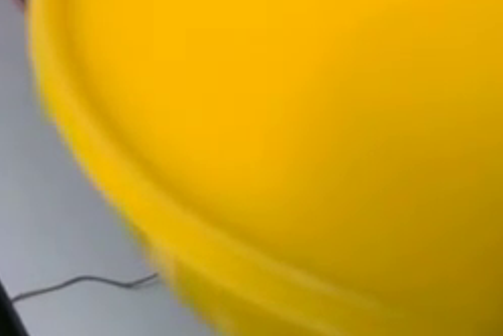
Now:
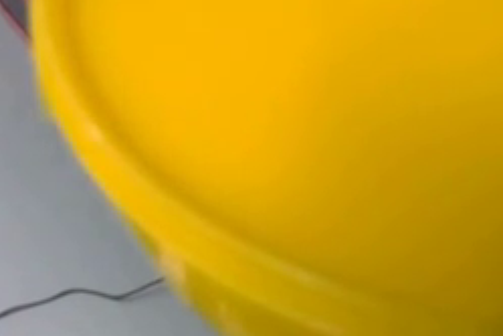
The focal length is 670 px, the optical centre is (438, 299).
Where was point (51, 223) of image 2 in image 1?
[63, 211]
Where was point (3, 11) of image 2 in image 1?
[19, 1]
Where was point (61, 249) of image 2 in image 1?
[73, 237]
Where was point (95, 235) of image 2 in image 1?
[107, 223]
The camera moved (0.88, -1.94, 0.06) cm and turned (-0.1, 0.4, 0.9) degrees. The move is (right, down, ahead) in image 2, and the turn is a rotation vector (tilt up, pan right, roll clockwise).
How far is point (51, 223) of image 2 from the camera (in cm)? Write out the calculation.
In image 1: (63, 211)
Lens distortion: small
Without the rotation = (63, 211) rotated by (0.1, -0.4, -0.9) degrees = (55, 215)
Shift in y = 215 - 223 = -8 px, too small to triangulate
Estimated depth ≈ 154.3 cm
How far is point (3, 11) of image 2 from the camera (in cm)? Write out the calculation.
In image 1: (19, 1)
Lens distortion: small
Without the rotation = (19, 1) rotated by (0.1, -0.4, -0.9) degrees = (7, 5)
Shift in y = 5 - 11 = -6 px, too small to triangulate
Estimated depth ≈ 192.4 cm
